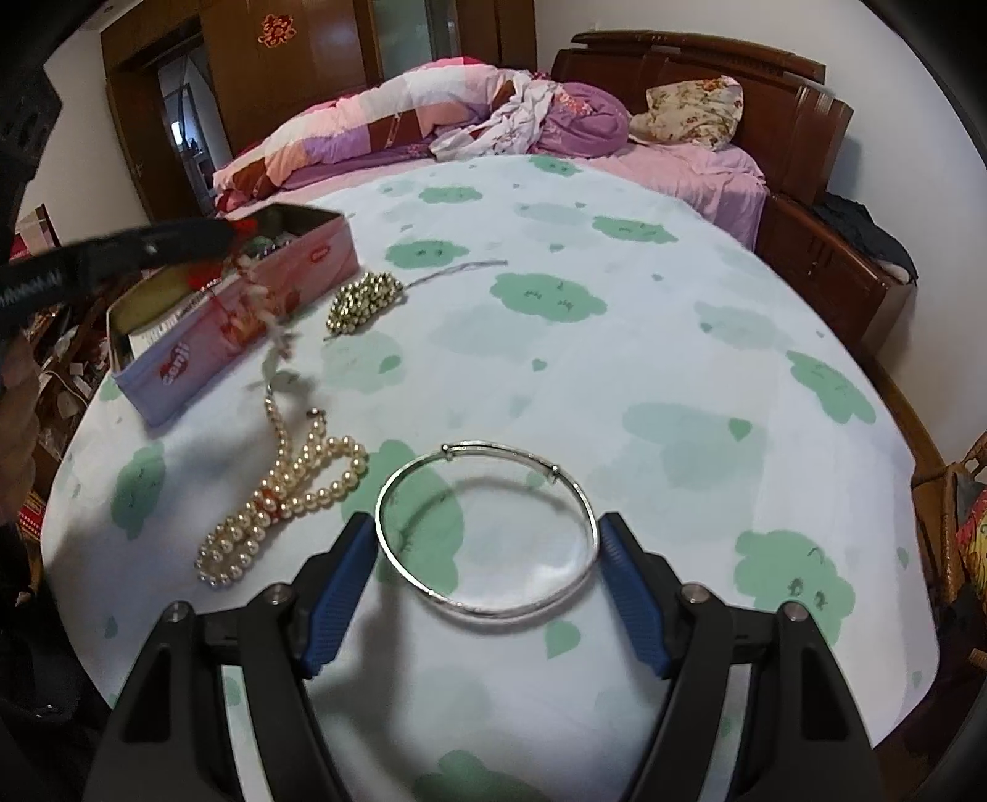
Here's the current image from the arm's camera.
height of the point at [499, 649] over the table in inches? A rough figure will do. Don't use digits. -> Zero inches
